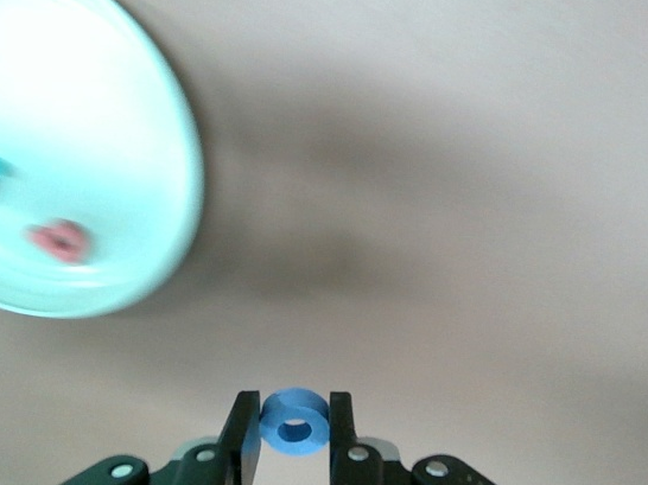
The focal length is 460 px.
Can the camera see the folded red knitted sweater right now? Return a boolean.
false
Could you estimate how far the surface at (399, 96) is from the camera? Reply in plain English.
The distance between the lens and the surface at (399, 96) is 23.6 cm.
closer one? the surface at (275, 301) / the surface at (275, 39)
Reply in plain English.
Comparing the surface at (275, 301) and the surface at (275, 39), the smaller distance from the camera belongs to the surface at (275, 39).
Tell me the distance from the viewpoint to the green plate at (118, 191). Reply in plain English.
From the viewpoint of this photo, the green plate at (118, 191) is 26.2 cm away.
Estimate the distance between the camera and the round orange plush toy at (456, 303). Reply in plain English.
There isn't a round orange plush toy in this view.
